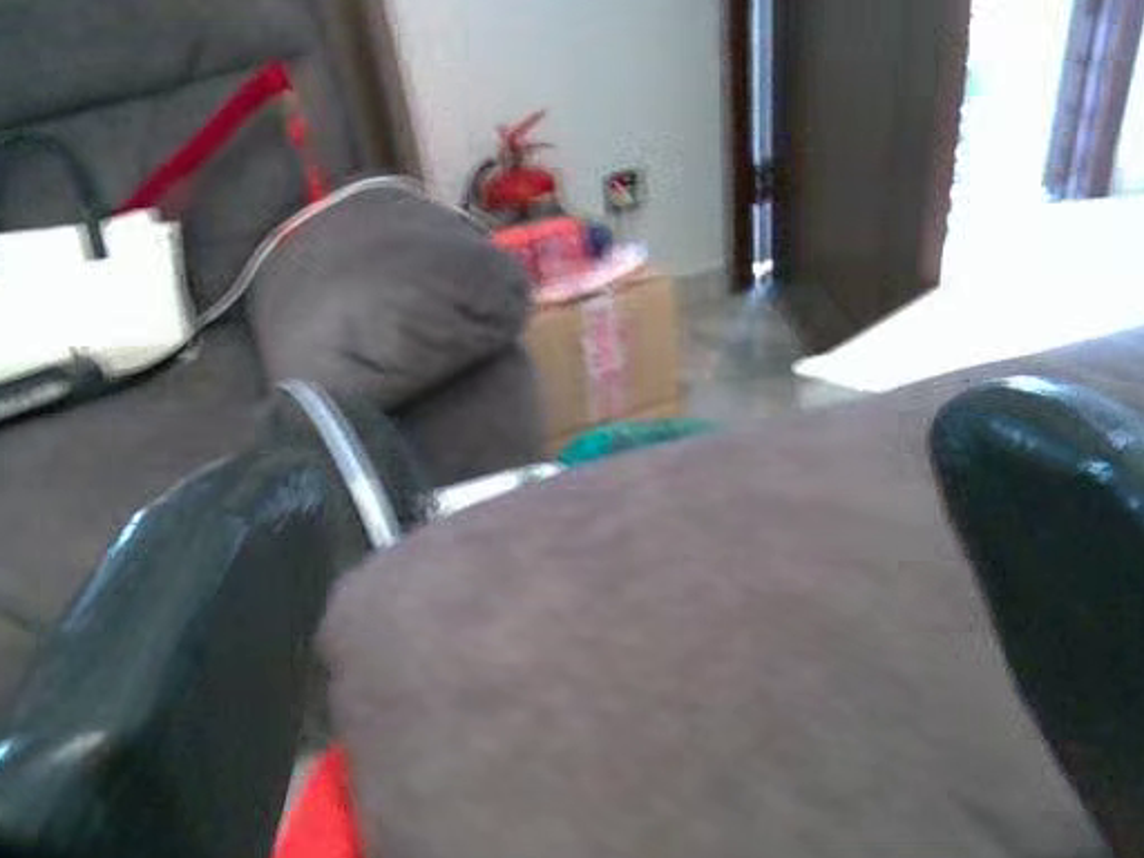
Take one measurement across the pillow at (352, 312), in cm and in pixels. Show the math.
Physical size ~ 26.0 cm
Edges: (262, 359), (487, 244)
Size in the image = sqrt((487 - 262)**2 + (359 - 244)**2) = 253 px
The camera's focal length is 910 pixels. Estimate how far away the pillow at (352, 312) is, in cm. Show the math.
Depth = focal length * physical size / size in the image = 910 * 26.0 / 253 = 93.5 cm
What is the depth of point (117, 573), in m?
0.07
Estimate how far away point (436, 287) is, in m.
0.88
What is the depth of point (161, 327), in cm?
110.9
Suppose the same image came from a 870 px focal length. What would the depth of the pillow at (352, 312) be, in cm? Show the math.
Depth = focal length * physical size / size in the image = 870 * 26.0 / 253 = 89.4 cm
